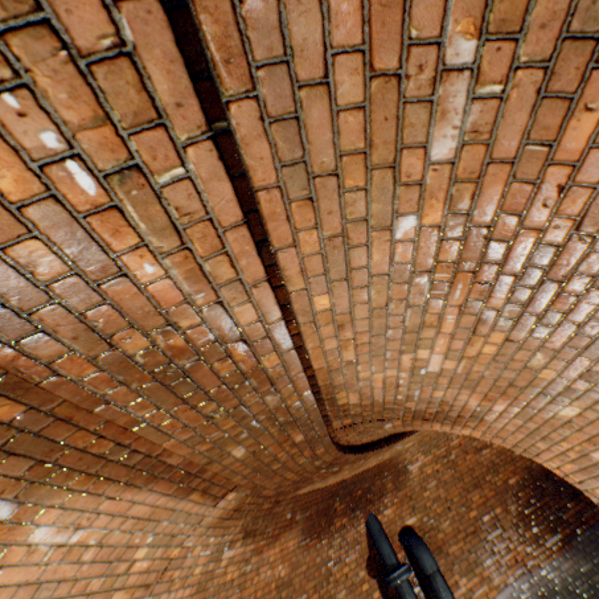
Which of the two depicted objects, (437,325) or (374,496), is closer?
(437,325)

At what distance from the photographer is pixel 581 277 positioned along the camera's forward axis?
63.8 inches

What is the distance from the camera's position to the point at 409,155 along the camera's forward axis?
1257 mm

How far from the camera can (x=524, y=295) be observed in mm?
1848

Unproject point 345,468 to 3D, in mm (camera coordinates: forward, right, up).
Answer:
(5295, 601, -2068)

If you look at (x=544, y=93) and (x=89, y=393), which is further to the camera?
(x=89, y=393)

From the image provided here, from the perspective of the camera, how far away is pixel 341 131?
1.18 meters

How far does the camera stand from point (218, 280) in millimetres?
1440

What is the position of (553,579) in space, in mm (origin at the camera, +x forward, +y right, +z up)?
(6881, 4262, -4669)

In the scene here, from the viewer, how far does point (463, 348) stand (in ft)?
8.05

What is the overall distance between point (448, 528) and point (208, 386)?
705cm

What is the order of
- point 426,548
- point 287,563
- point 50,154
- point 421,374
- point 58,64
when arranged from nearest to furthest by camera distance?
1. point 58,64
2. point 50,154
3. point 421,374
4. point 287,563
5. point 426,548

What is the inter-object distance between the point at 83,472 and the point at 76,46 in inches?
79.1

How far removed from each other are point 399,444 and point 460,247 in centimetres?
482

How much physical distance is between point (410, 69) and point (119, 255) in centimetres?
90

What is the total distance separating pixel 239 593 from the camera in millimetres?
5248

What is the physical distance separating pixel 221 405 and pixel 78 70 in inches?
67.0

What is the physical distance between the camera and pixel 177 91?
0.90 metres

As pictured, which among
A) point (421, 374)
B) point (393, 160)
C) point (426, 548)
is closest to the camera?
point (393, 160)

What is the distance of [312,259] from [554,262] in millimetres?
979

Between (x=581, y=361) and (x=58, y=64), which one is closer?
(x=58, y=64)

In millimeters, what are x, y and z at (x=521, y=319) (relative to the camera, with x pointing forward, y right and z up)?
(2023, 1124, -99)

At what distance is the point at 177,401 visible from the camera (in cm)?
198
